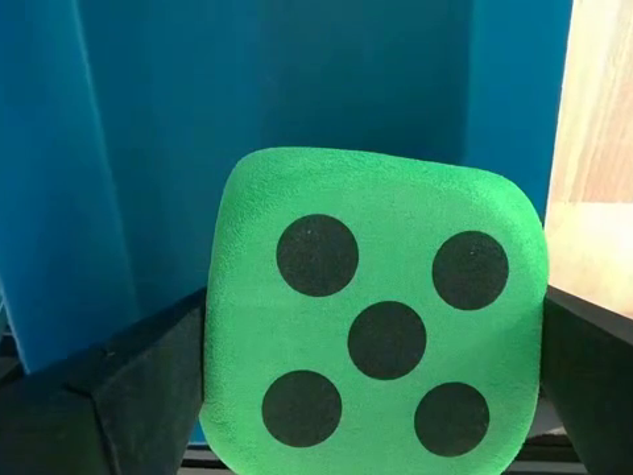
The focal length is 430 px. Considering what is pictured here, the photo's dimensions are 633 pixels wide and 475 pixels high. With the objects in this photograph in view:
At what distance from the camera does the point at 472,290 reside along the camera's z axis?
3.56 inches

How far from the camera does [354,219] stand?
0.293 ft

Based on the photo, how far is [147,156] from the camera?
0.204 m

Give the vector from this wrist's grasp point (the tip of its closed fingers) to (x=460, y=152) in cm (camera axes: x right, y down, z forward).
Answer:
(4.9, -5.6, 8.2)

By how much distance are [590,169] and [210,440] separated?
0.191 metres

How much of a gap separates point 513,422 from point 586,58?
0.159m

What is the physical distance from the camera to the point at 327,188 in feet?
0.291

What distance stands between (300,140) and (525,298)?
0.430ft

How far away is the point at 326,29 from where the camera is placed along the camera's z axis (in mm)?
180

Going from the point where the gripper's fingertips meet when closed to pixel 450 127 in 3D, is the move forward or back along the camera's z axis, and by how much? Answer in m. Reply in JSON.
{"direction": "forward", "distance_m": 0.080}

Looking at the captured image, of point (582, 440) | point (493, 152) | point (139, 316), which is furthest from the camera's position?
point (139, 316)

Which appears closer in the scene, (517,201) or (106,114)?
(517,201)

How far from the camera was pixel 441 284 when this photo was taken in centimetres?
9.0

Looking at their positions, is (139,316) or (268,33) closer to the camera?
(268,33)

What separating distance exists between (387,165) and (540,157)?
0.250 feet

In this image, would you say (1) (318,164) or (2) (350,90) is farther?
(2) (350,90)

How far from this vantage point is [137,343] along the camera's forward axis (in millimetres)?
75

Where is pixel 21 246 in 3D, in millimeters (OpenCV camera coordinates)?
(-108, 3, 162)

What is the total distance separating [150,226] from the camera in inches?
8.49

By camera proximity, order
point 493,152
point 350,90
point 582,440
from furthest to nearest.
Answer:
point 350,90, point 493,152, point 582,440

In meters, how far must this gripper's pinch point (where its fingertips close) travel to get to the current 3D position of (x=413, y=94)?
0.114

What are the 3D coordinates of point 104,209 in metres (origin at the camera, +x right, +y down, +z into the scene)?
(-0.098, -0.013, 0.205)

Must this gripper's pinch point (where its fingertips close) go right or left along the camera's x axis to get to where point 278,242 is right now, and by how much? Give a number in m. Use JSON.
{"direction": "left", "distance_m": 0.024}

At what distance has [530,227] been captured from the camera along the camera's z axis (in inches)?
3.57

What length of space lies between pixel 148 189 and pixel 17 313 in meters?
0.075

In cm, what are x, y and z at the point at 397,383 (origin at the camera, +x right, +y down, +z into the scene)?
(1.8, 3.1, 9.2)

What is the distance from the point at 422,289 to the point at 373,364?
0.019 m
